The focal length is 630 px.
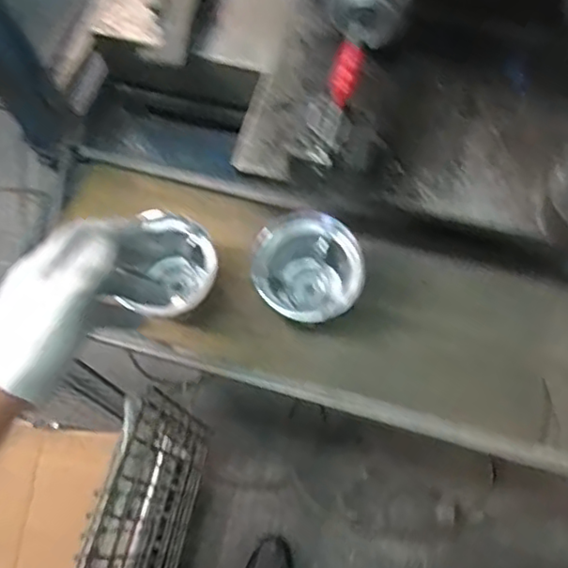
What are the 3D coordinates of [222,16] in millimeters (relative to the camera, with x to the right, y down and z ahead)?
(-63, -273, 637)

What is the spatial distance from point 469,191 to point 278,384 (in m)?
0.245

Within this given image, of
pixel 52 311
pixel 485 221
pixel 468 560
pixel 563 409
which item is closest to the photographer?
pixel 52 311

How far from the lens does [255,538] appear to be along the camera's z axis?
4.179 ft

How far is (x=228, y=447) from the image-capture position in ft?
4.338

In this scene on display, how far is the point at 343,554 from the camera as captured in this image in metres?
1.268

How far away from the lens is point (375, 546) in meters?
1.264

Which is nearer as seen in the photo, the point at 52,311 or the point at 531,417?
the point at 52,311

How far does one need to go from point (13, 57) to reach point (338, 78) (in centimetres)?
32.2

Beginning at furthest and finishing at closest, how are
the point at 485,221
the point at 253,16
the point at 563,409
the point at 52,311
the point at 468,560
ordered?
1. the point at 468,560
2. the point at 253,16
3. the point at 563,409
4. the point at 485,221
5. the point at 52,311

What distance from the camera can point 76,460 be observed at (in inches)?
48.47

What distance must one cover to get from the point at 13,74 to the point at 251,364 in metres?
0.352

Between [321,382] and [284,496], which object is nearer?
[321,382]

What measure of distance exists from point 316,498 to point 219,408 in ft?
0.886

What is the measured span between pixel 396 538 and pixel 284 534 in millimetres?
225

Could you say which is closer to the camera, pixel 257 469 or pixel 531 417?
pixel 531 417

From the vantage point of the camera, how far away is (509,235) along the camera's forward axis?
0.487 m

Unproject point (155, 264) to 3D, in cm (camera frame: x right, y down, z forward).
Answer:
(-12.5, -1.9, 61.7)

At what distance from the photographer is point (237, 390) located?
52.15 inches

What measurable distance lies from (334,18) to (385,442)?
3.250 feet

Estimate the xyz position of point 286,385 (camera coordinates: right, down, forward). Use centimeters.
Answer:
(0.3, 9.4, 59.0)

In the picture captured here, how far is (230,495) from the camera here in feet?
4.281

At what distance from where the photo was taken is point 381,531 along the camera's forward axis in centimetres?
126.9
